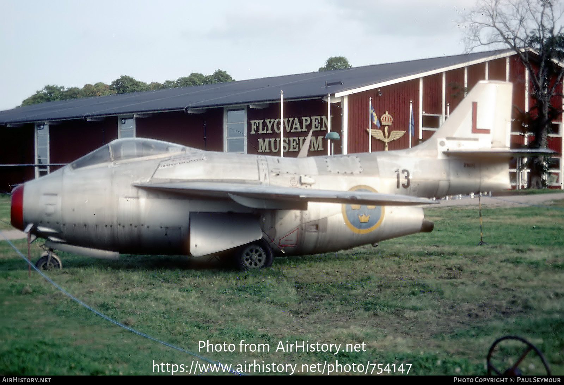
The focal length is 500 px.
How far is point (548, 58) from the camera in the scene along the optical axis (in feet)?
98.1

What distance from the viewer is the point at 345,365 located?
524 cm

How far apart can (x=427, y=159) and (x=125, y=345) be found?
837 cm

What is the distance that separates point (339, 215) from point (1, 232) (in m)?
12.7

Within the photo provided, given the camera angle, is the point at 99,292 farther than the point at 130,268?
No

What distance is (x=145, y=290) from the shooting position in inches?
341

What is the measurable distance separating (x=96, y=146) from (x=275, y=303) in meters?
26.9

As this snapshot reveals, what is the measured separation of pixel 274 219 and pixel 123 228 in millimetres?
3082

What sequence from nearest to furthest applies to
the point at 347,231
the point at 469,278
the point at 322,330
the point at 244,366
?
the point at 244,366
the point at 322,330
the point at 469,278
the point at 347,231

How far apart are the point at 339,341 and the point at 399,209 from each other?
595 centimetres

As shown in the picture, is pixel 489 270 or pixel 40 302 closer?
pixel 40 302

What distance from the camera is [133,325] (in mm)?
6672

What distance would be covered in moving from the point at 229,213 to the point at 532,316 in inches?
232

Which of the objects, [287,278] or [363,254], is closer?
[287,278]

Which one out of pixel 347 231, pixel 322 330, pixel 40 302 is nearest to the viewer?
pixel 322 330

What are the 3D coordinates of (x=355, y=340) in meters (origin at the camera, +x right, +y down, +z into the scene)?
(0.89, 1.78, 6.02)

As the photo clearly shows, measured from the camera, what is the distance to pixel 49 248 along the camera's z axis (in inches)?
412

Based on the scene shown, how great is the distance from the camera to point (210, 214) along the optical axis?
10.3 metres

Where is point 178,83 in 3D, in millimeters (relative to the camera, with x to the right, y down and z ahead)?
(-15101, -15927, 73312)

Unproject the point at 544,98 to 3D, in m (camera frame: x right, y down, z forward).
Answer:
(15.67, -5.64, 29.94)

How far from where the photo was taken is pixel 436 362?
516cm

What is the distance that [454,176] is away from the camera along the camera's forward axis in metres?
11.9

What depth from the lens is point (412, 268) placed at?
10633mm
